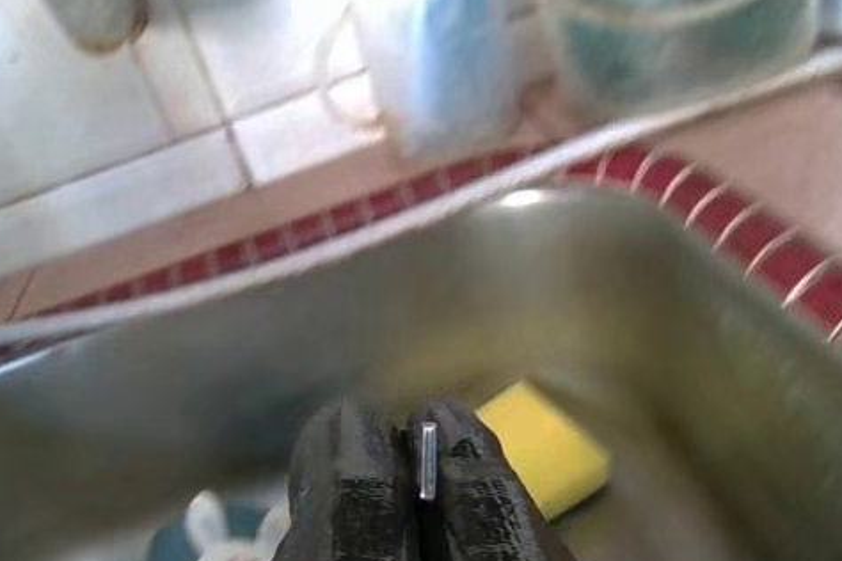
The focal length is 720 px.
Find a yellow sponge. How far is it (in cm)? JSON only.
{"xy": [539, 442], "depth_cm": 35.8}
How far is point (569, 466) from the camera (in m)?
0.35
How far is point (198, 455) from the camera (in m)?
0.39
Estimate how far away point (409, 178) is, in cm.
33.9
